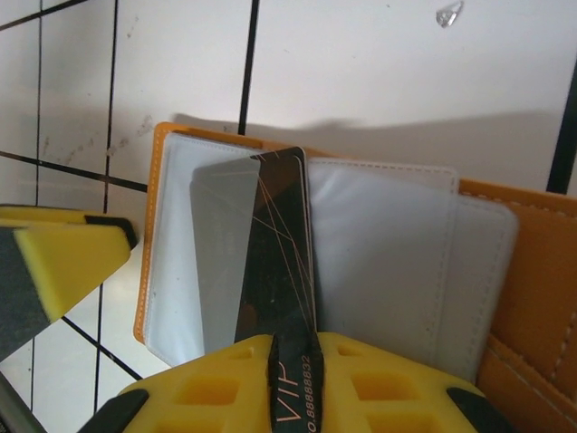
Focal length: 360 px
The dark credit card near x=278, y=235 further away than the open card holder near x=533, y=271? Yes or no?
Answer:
Yes.
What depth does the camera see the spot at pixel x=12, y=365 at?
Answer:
305 millimetres.
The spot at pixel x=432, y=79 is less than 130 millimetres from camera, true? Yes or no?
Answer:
Yes.
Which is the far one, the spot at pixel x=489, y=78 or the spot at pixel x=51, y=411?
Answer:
The spot at pixel x=51, y=411.
